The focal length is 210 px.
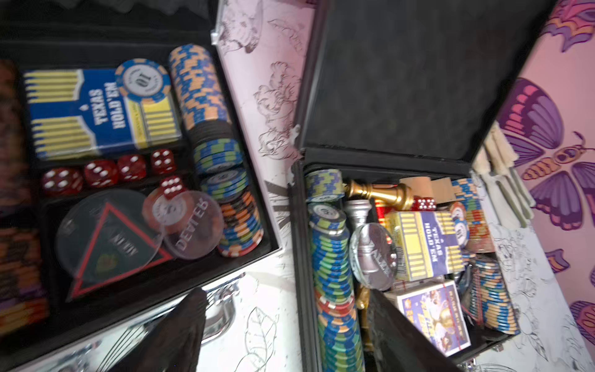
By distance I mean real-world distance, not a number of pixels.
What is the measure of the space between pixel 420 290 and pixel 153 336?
23.5cm

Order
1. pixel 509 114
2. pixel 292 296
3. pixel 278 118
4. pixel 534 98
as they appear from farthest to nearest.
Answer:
pixel 509 114 → pixel 534 98 → pixel 278 118 → pixel 292 296

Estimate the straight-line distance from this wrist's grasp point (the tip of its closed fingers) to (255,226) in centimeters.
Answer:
8.4

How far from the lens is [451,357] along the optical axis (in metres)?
0.21

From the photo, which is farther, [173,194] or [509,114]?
[509,114]

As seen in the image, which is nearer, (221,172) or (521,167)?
(221,172)

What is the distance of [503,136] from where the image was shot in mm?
418

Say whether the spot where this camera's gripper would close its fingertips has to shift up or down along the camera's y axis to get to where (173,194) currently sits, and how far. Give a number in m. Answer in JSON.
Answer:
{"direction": "up", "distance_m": 0.041}

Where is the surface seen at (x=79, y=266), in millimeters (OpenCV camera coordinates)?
(-138, 52, 137)

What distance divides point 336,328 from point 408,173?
0.599ft

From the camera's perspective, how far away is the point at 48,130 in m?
0.15

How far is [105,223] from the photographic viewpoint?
148mm

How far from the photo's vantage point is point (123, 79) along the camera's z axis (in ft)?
0.57

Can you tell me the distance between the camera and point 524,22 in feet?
0.69

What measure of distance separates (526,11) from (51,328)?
1.473 ft

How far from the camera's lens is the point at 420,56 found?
198 millimetres

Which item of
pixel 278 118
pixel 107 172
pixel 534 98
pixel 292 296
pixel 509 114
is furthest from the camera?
pixel 509 114

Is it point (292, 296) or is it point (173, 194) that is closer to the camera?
point (173, 194)

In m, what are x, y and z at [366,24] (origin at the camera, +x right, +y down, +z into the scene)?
(0.064, -0.120, 0.169)

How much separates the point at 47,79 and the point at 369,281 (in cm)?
30.8

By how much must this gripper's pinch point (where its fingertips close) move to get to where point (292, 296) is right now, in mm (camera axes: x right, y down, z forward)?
(4, 54, 109)

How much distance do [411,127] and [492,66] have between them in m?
0.10

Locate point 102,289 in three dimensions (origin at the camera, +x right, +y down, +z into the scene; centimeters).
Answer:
(-12.7, 6.9, 14.3)

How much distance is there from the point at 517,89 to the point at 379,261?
52.0 cm

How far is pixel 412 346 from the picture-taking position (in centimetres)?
6.3

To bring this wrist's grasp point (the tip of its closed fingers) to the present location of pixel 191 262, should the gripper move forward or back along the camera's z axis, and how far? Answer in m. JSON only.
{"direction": "forward", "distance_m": 0.069}

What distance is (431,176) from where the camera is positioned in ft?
0.90
